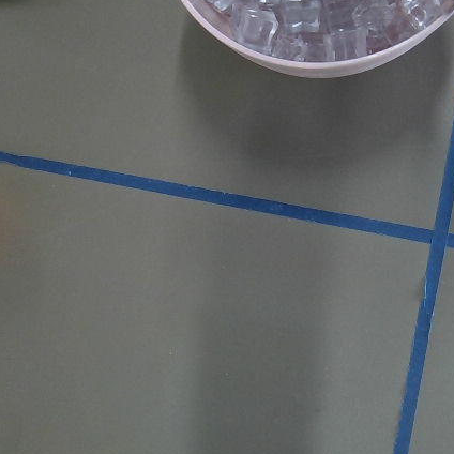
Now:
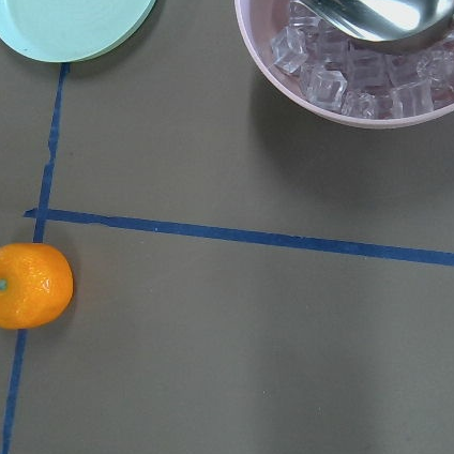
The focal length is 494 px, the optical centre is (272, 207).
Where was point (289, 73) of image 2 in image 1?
[220, 11]
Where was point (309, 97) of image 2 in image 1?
[238, 38]
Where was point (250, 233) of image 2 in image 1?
[169, 185]
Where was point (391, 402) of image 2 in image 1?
[301, 371]
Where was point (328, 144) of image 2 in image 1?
[260, 95]
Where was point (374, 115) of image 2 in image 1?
[305, 60]
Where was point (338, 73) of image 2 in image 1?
[271, 13]
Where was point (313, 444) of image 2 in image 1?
[217, 411]
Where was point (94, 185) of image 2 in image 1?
[6, 120]
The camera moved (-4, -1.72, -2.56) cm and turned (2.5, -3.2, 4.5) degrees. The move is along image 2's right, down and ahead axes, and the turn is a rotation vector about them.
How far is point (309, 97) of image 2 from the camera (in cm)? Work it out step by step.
Match in image 1: (238, 38)
Lens distortion: small
Without the rotation = (238, 38) rotated by (-2.5, 3.2, -4.5) degrees = (254, 64)
Shift in x = 254 - 309 = -55 px
Pixels from centre = 254 - 272 = -18 px
Depth = (focal length × move right - pixels from centre × move ahead) / shift = (494 × (-4) - (-18) × (-2.56)) / (-55) = (-1976 - 46.08) / (-55) = -2022.08 / (-55) = 36.8 cm
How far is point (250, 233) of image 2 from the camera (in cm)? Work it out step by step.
Match in image 1: (169, 185)
Lens distortion: small
Without the rotation = (169, 185) rotated by (-2.5, 3.2, -4.5) degrees = (197, 214)
Shift in x = 197 - 250 = -53 px
Pixels from centre = 197 - 272 = -75 px
Depth = (focal length × move right - pixels from centre × move ahead) / shift = (494 × (-4) - (-75) × (-2.56)) / (-53) = (-1976 - 192) / (-53) = -2168 / (-53) = 40.9 cm
